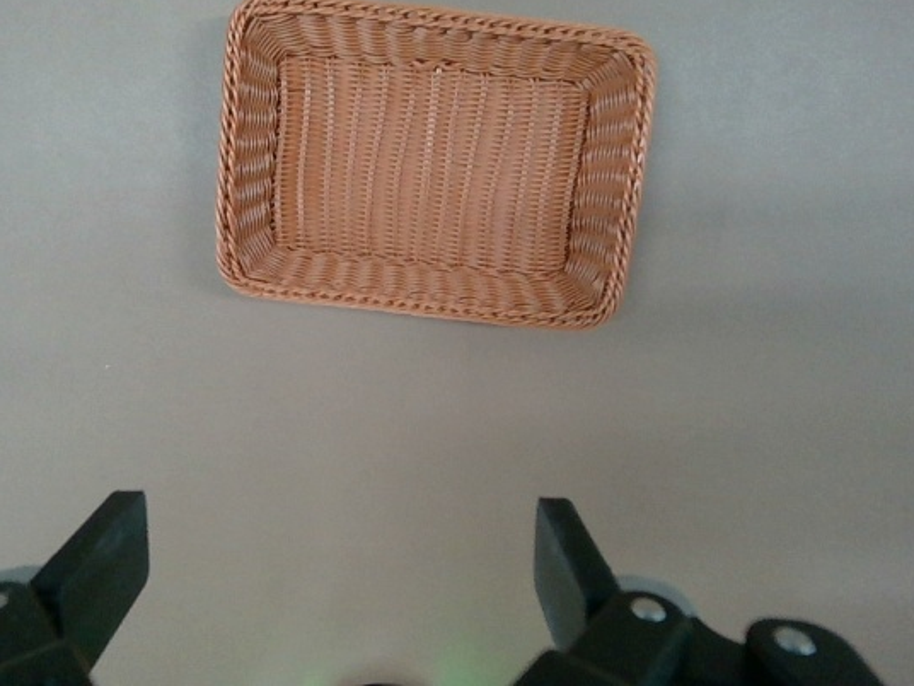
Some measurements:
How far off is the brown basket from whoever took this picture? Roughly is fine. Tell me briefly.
56 centimetres or so.

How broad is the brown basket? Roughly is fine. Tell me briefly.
Looks like 35 centimetres.

